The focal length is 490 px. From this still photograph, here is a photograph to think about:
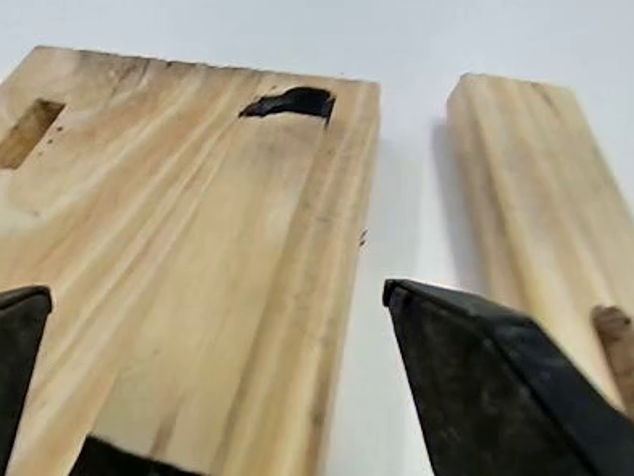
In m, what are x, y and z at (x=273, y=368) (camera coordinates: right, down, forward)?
(-0.010, 0.029, 0.109)

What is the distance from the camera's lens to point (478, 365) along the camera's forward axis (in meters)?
0.072

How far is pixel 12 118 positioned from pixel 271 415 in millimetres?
137

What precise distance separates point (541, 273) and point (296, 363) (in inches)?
2.96

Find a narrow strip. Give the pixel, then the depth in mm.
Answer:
(273, 281), 124 mm

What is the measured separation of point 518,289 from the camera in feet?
0.473

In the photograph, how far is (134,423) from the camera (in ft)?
0.326

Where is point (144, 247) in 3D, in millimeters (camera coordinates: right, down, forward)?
(-47, 3, 129)

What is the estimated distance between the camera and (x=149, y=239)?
131mm

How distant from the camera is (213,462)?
3.75 inches

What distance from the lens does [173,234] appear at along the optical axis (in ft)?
0.433

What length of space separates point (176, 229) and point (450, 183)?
0.108 metres

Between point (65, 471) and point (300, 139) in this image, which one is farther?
point (300, 139)

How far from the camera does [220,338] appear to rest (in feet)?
0.371

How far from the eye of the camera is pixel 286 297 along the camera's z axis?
0.396 ft

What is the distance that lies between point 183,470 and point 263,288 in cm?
4.6

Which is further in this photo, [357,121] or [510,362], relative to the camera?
[357,121]

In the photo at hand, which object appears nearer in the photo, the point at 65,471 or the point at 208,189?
the point at 65,471
